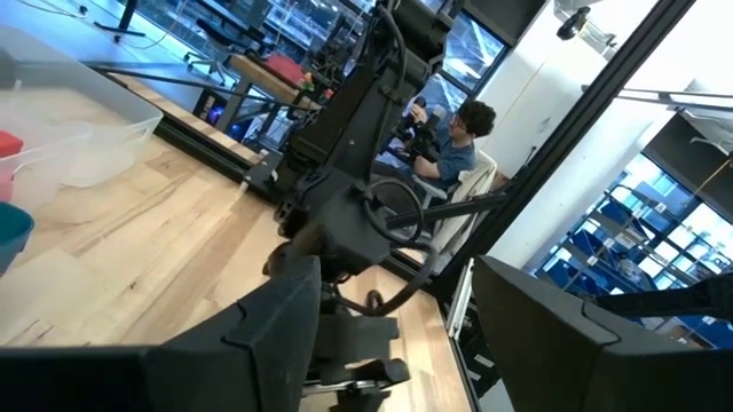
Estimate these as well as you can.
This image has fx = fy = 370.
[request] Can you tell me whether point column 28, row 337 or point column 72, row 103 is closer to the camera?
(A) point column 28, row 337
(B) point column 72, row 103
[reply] A
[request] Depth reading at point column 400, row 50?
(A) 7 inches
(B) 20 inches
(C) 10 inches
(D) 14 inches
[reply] D
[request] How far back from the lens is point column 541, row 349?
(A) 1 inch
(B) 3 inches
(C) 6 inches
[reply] B
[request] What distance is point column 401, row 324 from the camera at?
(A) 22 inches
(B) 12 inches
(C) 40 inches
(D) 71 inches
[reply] A
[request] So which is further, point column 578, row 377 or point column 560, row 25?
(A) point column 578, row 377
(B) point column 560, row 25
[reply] B
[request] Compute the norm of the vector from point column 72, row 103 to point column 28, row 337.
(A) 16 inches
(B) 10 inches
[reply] A
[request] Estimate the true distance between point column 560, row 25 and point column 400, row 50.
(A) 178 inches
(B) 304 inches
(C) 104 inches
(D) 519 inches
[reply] A
